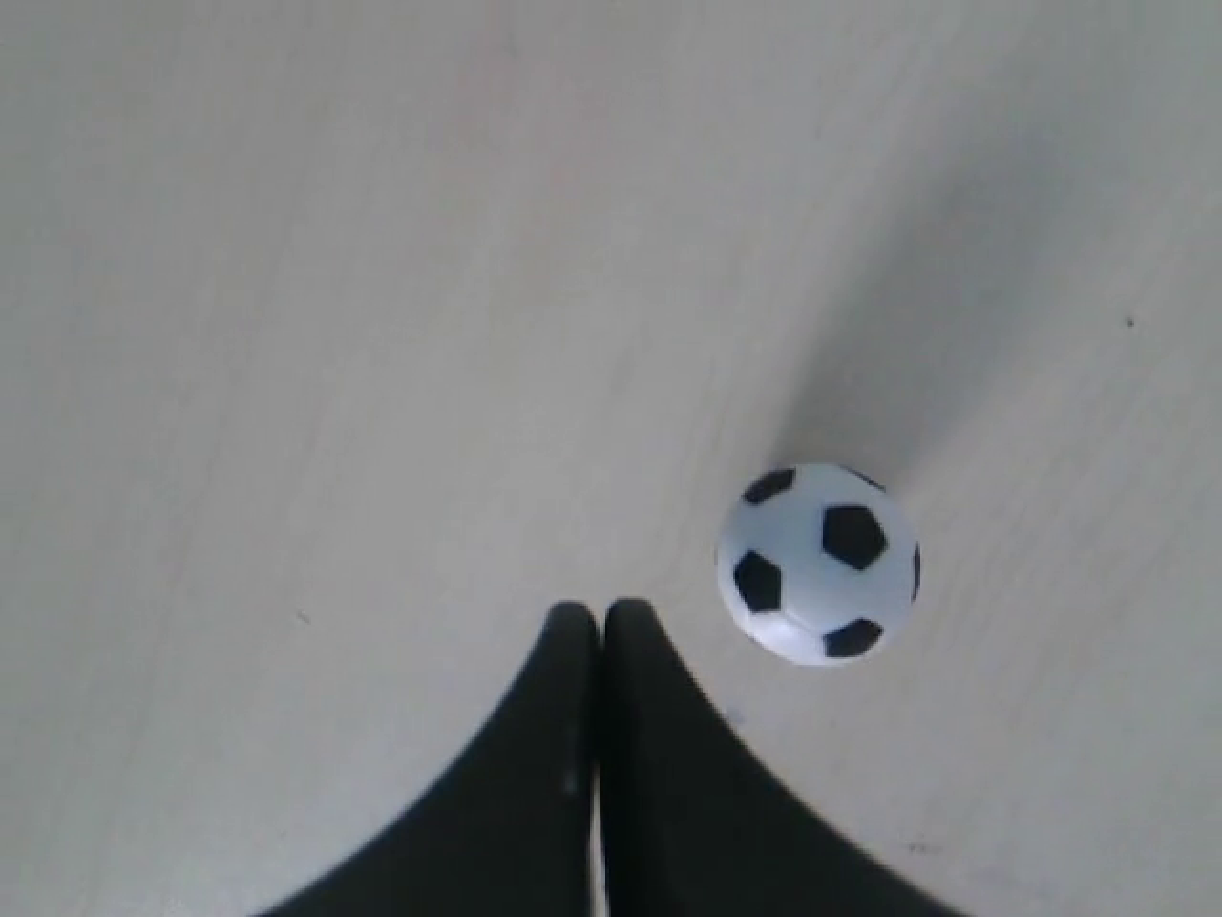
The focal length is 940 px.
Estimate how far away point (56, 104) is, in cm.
17.3
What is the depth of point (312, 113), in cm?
17.1
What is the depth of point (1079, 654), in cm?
19.0
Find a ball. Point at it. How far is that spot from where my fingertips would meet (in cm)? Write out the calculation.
Where the fingertips would meet: at (604, 670), depth ≈ 12.0 cm
Ball: at (816, 549), depth ≈ 15.2 cm
Ahead = object depth - fingertip depth = 15.2 - 12.0 = 3.2 cm
Right of the fingertips ≈ 3.4 cm
Down from the fingertips ≈ -1.1 cm
Distance = √(ahead² + right² + down²) = √(3.2² + 3.4² + (-1.1)²) = 4.8 cm
